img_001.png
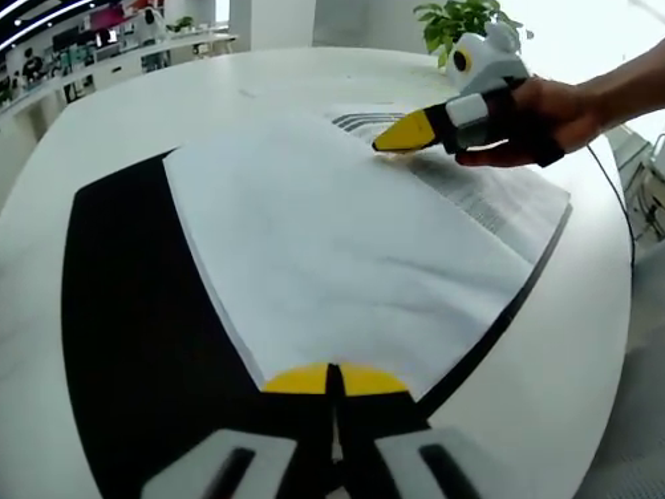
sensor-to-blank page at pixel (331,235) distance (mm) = 181
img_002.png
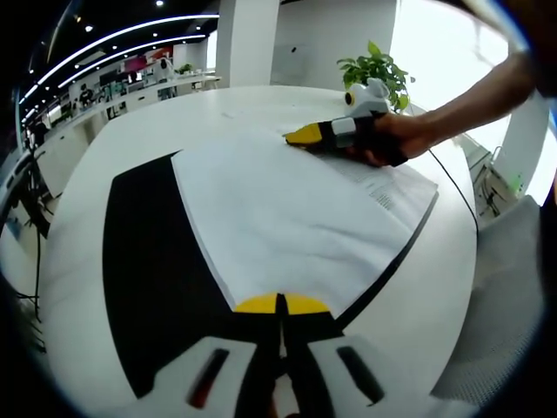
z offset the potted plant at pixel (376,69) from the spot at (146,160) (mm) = 345
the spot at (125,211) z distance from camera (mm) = 161
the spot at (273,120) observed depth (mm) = 395
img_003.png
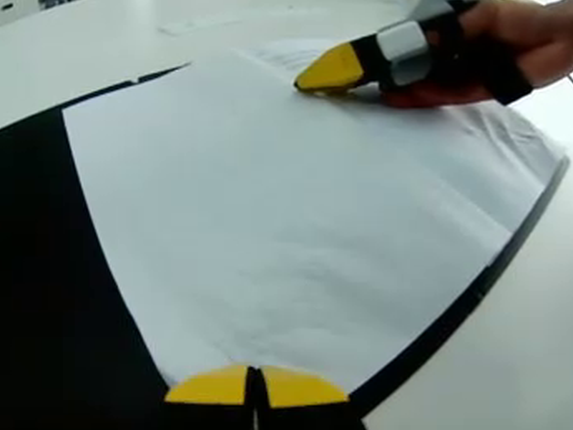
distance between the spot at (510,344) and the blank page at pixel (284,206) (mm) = 137
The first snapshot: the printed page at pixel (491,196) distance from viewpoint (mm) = 227
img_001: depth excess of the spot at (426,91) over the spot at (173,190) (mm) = 313
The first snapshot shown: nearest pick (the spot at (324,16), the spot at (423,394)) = spot at (423,394)
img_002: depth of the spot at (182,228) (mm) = 156
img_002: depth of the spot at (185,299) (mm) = 110
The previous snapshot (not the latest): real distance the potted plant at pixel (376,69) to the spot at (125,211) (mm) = 1013
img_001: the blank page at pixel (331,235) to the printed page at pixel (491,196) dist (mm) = 161
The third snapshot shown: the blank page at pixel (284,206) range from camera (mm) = 182
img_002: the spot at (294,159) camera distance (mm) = 249
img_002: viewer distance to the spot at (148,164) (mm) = 232
